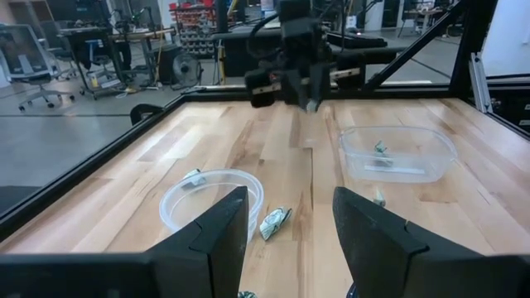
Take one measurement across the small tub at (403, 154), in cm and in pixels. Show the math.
Real size ≈ 16.3 cm
Edges: (345, 154), (456, 154)
Apparent size = 456 - 345 = 111 px
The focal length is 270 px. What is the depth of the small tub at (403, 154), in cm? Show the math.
Depth = focal length · real size / apparent size = 270 · 16.3 / 111 = 39.6 cm
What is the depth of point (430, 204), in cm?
32.1
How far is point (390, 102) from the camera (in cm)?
61.7
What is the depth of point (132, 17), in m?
3.372
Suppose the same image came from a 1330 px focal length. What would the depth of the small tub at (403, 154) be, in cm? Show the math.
Depth = focal length · real size / apparent size = 1330 · 16.3 / 111 = 195.3 cm
